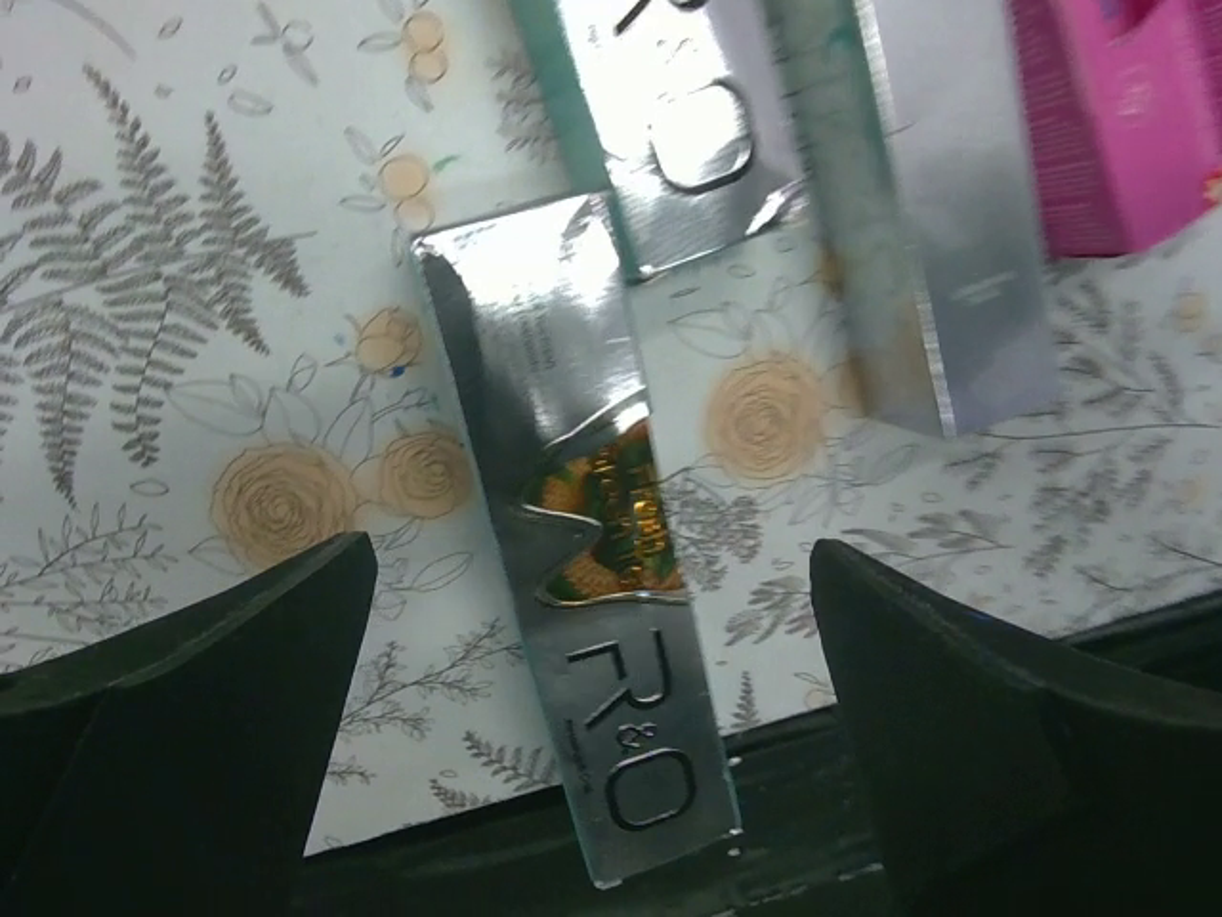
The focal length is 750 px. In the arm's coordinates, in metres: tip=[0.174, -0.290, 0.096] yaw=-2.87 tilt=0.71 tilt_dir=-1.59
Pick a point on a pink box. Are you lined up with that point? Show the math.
Pink box: at (1117, 85)
Going straight down, the gripper lands at: (553, 507)
Gap right in the image ≈ 0.156 m
Gap up in the image ≈ 0.108 m
Image right, in the arm's axes = (cos(yaw), sin(yaw)) = (cos(-2.87), sin(-2.87)) = (-0.963, -0.268)
Image up, in the arm's axes = (-sin(yaw), cos(yaw)) = (0.268, -0.963)
Move = gap right × image right + gap up × image up = 0.156 × (-0.963, -0.268) + 0.108 × (0.268, -0.963) = (-0.121, -0.146) m
New position = tip + move = (0.174, -0.290) + (-0.121, -0.146) = (0.053, -0.436) m
Length of the move = √((-0.121)² + (-0.146)²) = 0.190 m
Lined up (within 0.02 m)? 0.190 ≥ 0.02, so no
